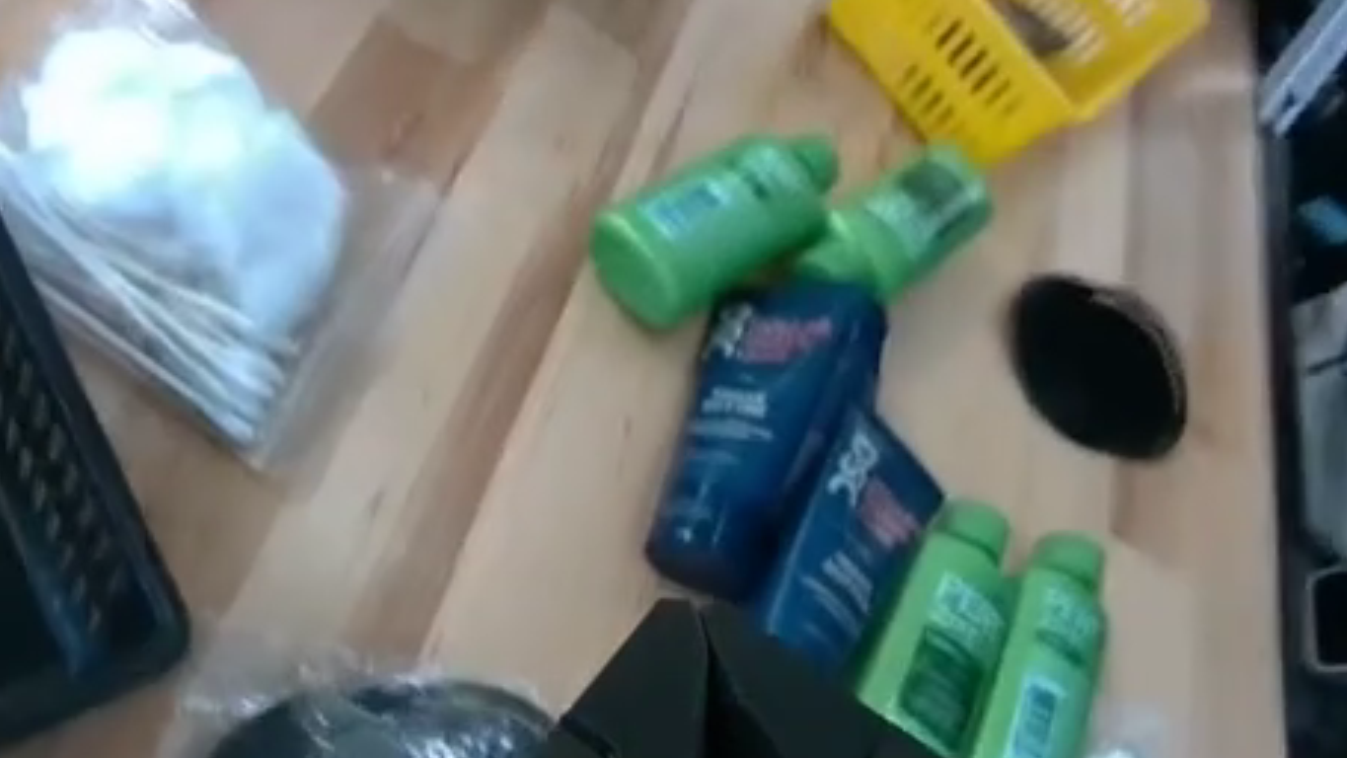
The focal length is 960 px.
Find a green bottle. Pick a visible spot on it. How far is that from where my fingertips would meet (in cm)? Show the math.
Where the fingertips would meet: at (689, 659), depth ≈ 11.0 cm
Green bottle: at (723, 217), depth ≈ 28.4 cm
Ahead = object depth - fingertip depth = 28.4 - 11.0 = 17.4 cm
Right of the fingertips ≈ 2.6 cm
Down from the fingertips ≈ -10.0 cm
Straight-line distance = √(ahead² + right² + down²) = √(17.4² + 2.6² + (-10.0)²) = 20.2 cm
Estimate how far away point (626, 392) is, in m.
0.280
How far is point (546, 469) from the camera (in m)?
0.260
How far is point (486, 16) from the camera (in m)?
0.305
